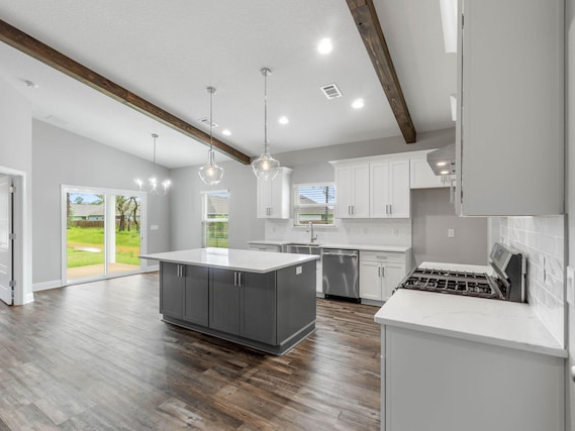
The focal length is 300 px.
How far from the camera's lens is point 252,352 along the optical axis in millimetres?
3055

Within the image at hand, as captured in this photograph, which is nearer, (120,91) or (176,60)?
(176,60)

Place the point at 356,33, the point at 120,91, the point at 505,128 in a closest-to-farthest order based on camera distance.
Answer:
the point at 505,128 < the point at 356,33 < the point at 120,91

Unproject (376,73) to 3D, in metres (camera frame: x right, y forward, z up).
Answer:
(0.97, 3.29, 1.56)

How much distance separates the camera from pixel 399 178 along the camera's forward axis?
4.74m

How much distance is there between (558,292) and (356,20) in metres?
2.43

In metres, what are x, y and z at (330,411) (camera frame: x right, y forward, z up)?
(0.31, 2.15, -1.41)

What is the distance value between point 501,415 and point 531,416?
0.10m

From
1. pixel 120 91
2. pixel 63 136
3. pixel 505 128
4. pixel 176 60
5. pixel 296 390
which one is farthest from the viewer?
pixel 63 136

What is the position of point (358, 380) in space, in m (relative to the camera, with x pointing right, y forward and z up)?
(0.60, 2.56, -1.41)

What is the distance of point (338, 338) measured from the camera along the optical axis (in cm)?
344

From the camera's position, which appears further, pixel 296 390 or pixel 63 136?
pixel 63 136

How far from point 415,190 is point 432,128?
99cm

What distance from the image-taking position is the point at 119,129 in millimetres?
5780

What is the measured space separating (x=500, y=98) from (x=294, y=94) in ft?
10.4

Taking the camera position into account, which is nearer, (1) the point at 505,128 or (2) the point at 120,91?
(1) the point at 505,128

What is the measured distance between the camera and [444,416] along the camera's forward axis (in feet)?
4.40

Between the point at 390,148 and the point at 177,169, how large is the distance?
570 centimetres

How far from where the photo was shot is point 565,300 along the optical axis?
44.8 inches

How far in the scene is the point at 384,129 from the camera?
495 cm

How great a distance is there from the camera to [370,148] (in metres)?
5.35

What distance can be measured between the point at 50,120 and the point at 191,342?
5.27 meters

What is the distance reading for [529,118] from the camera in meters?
1.17
